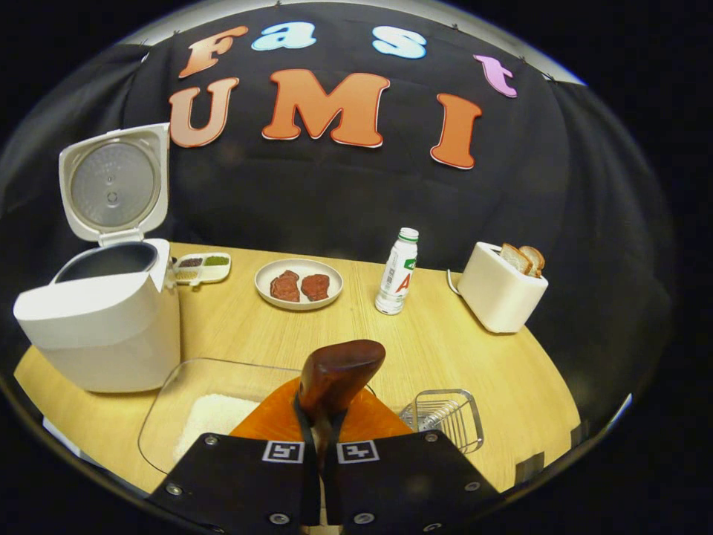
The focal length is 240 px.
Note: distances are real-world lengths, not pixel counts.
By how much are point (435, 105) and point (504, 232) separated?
1.837 ft

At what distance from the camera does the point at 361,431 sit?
0.272 feet

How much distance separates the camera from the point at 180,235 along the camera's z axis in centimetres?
78.2

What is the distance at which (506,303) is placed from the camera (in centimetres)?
43.8

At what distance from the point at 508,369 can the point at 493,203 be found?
24.52 inches

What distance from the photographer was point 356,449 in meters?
0.063

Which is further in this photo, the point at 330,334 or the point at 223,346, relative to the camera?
the point at 330,334

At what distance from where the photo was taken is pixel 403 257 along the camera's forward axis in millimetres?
453

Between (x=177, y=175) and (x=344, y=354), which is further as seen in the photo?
(x=177, y=175)

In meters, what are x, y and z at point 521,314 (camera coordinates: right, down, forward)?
(0.389, 0.118, 0.447)

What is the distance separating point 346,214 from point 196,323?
0.562m

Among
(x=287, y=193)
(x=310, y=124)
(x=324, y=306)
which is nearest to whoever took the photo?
(x=324, y=306)

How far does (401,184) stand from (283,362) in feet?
2.109

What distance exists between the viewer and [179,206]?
719 millimetres

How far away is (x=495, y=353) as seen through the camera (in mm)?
405

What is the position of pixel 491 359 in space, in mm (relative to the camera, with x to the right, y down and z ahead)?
(276, 200, 386)

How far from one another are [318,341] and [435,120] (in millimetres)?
775

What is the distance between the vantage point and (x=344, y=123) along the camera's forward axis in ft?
1.966

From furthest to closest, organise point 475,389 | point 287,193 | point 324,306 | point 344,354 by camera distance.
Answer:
point 287,193, point 324,306, point 475,389, point 344,354

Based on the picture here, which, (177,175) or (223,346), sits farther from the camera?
(177,175)

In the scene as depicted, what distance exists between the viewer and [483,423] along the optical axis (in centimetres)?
24.2

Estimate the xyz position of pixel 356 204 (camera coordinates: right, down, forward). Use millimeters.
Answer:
(3, -224, 728)

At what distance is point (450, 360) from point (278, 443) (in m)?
0.392
